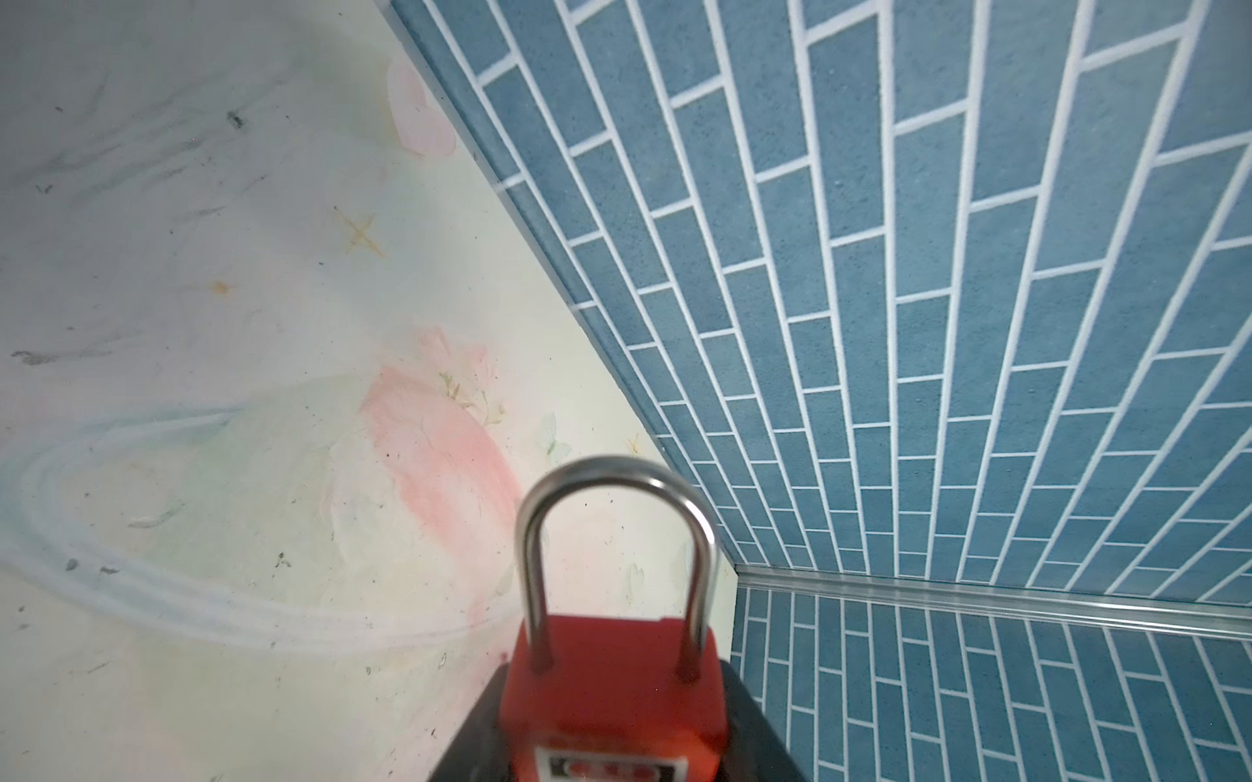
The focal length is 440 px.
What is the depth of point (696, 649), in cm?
7.9
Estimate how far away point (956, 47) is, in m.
0.236
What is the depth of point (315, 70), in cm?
22.9
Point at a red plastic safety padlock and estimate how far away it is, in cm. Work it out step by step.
Location: (615, 712)
Opposite edges: (524, 619), (707, 619)
Size in pixels = 707 − 524 = 183 px
True size ≈ 3.4 cm
Distance = focal length × true size ÷ size in pixels = 440 × 3.4 ÷ 183 = 8.2 cm
